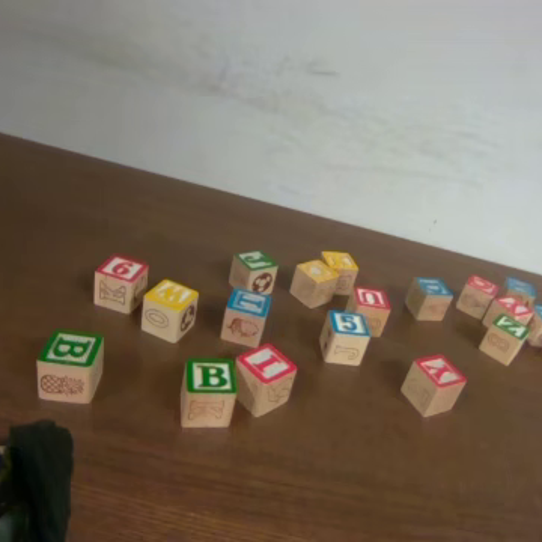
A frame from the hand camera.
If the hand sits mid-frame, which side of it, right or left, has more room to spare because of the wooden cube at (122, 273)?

right

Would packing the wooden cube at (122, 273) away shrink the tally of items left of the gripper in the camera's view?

yes

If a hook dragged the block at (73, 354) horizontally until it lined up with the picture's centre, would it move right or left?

right

